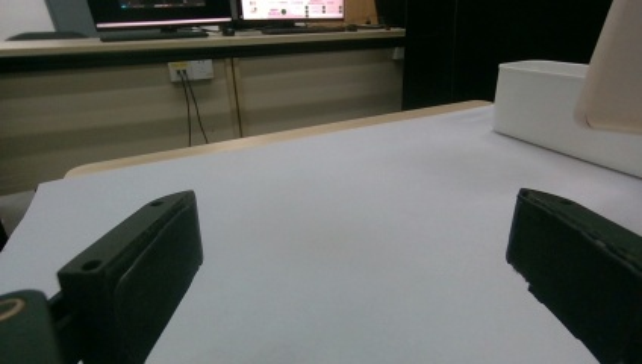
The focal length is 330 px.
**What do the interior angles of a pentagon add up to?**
The interior angles of a pentagon add up to 540 degrees.

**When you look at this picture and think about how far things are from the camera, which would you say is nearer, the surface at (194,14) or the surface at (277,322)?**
The surface at (277,322).

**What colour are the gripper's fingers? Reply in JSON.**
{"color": "black"}

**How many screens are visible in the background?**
There are two screens in the background.

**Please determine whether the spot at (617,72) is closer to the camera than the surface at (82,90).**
Yes.

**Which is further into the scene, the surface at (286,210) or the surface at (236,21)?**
The surface at (236,21).

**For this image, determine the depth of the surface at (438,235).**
About 0.269 metres.

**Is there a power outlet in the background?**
Yes, there is.

